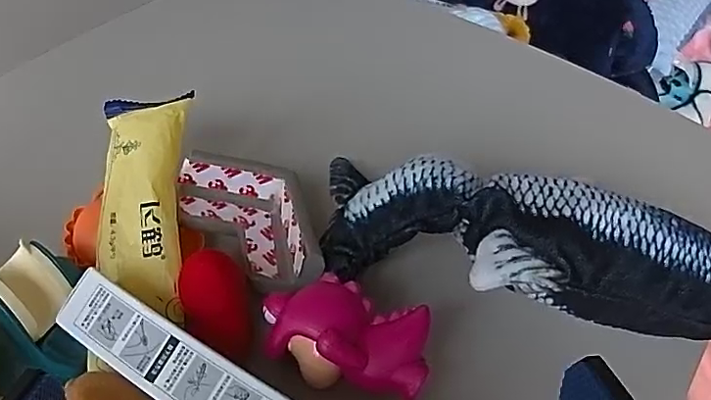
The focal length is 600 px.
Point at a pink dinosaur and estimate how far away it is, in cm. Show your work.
Pixel: (352, 336)
Edge pixels: (266, 321), (426, 346)
Apparent size = √((426 − 266)² + (346 − 321)²) = 162 px
True size ≈ 6.2 cm
Distance = focal length × true size ÷ apparent size = 600 × 6.2 ÷ 162 = 23.0 cm
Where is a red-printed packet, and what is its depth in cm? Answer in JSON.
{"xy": [249, 214], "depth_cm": 28.1}
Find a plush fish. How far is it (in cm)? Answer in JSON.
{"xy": [566, 248], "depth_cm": 21.2}
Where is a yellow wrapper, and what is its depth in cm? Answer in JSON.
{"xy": [145, 203], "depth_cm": 25.1}
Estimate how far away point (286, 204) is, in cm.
27.7
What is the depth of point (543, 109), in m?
0.37
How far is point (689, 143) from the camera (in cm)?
34.5
